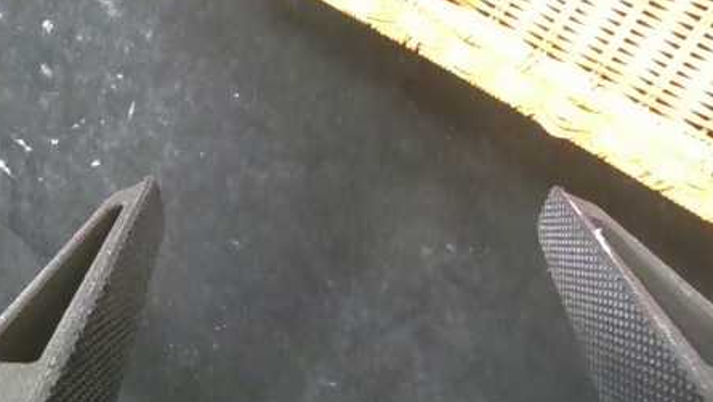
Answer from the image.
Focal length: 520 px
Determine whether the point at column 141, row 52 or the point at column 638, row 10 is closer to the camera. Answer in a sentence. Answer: The point at column 638, row 10 is nearer.
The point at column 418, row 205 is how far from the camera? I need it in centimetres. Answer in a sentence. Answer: The camera is 28.0 centimeters from the point at column 418, row 205.
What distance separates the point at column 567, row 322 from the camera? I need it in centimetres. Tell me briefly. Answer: About 26.3 centimeters.
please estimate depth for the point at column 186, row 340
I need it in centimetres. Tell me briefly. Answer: 29.5 centimeters from the camera.
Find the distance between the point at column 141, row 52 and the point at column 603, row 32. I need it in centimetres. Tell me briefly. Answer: approx 25.8 centimeters
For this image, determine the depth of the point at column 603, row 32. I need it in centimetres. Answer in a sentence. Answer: The point at column 603, row 32 sits about 27.1 centimeters away.
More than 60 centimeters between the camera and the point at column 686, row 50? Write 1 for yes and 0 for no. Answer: 0
